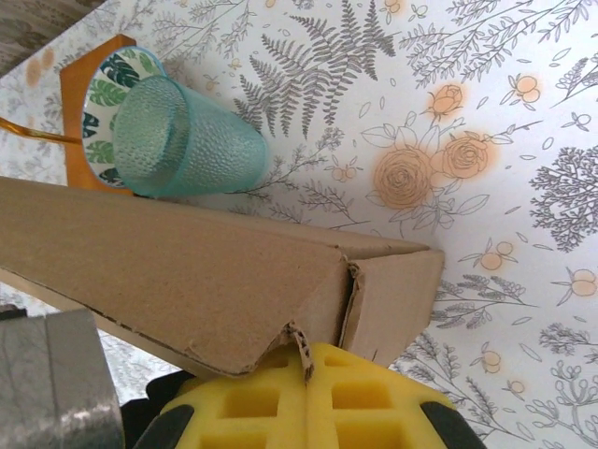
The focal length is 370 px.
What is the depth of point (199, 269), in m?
0.10
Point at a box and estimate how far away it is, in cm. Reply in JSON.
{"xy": [202, 287], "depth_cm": 9.4}
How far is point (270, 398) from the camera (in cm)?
7.1
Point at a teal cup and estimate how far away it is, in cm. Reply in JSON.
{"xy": [181, 145], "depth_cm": 21.8}
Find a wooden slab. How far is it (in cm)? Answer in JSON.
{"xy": [76, 75], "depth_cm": 41.3}
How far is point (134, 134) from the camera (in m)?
0.24
